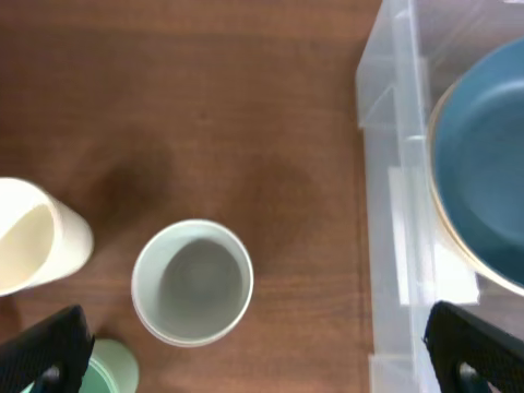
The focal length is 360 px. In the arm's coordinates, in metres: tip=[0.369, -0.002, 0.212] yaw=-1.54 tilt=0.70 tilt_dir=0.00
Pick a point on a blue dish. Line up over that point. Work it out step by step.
Blue dish: at (521, 141)
Spot straight below the gripper: (252, 297)
Gap right in the image ~ 0.236 m
Gap up in the image ~ 0.137 m
Image right, in the arm's axes = (cos(yaw), sin(yaw)) = (cos(-1.54), sin(-1.54)) = (0.031, -1.000)
Image up, in the arm's axes = (-sin(yaw), cos(yaw)) = (1.000, 0.031)
Move = gap right * image right + gap up * image up = 0.236 * (0.031, -1.000) + 0.137 * (1.000, 0.031) = (0.144, -0.232) m
New position = tip + move = (0.369, -0.002) + (0.144, -0.232) = (0.513, -0.234) m
Length of the move = sqrt(0.144**2 + (-0.232)**2) = 0.273 m
Already lined up (within 0.02 m)? 0.273 >= 0.02, so no
